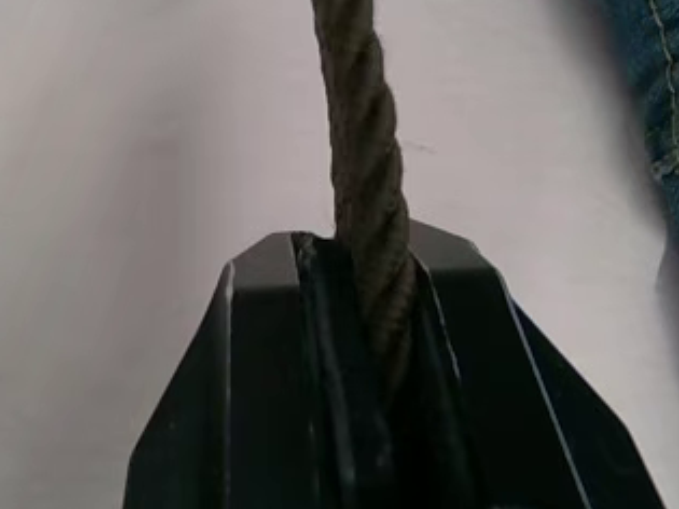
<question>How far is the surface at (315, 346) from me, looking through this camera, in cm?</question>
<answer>6.7 cm</answer>
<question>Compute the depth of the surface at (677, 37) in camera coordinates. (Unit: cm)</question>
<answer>19.3 cm</answer>
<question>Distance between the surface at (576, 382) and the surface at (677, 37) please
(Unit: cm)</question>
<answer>15.0 cm</answer>
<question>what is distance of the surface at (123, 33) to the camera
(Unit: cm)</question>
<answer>18.8 cm</answer>
